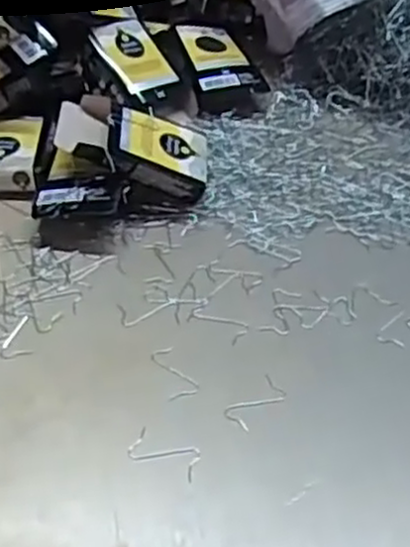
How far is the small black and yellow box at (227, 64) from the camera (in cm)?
60.0
